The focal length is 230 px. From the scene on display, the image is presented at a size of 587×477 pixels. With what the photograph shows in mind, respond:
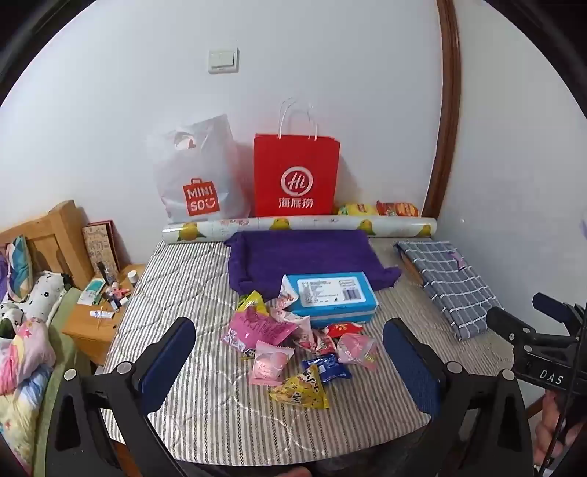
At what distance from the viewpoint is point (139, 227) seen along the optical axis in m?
0.706

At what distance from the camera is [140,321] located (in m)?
0.364

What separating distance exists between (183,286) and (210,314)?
4.33 inches

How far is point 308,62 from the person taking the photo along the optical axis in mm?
489

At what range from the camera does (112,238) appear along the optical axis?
67.9 centimetres

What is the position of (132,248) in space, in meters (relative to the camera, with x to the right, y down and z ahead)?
(-0.628, -0.023, 0.747)

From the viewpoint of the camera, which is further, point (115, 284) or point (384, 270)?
point (115, 284)

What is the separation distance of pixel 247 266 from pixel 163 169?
0.343m

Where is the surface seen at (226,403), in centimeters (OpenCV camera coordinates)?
(-9.1, 21.6, 26.7)

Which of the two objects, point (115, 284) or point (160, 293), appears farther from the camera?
point (115, 284)

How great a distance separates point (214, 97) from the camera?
517mm

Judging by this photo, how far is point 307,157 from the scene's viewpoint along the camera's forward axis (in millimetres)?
549

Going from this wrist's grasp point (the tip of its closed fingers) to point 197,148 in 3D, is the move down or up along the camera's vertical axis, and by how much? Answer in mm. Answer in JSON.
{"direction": "up", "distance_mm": 283}

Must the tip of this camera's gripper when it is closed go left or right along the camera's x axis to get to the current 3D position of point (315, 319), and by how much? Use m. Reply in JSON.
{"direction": "right", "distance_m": 0.045}

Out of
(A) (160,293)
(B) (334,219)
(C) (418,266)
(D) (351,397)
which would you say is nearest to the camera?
(D) (351,397)

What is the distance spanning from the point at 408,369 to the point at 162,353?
101mm

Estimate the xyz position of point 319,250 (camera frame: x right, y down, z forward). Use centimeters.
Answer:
(8.0, -1.1, 59.0)

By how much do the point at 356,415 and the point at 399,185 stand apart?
78.1 centimetres

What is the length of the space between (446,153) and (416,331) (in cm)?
69.9

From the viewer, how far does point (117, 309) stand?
1.847 feet

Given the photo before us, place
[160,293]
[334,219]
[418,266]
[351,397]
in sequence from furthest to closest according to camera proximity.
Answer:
[334,219] → [418,266] → [160,293] → [351,397]

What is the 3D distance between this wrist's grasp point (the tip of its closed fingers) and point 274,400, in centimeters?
23.2

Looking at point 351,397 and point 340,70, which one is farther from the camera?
point 340,70

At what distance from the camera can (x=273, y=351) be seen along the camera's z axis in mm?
296

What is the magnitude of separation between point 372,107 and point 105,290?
1.136m

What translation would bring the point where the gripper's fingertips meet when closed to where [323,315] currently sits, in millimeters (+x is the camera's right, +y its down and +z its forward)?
(57, 67, 236)

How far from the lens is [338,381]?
1.004ft
